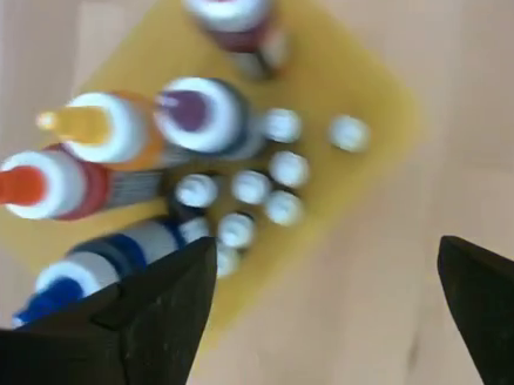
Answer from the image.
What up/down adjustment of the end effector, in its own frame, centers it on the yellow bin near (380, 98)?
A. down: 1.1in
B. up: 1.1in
B
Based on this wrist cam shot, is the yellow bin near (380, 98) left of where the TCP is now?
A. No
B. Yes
A
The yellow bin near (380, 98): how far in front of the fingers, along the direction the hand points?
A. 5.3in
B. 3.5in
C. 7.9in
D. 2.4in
A
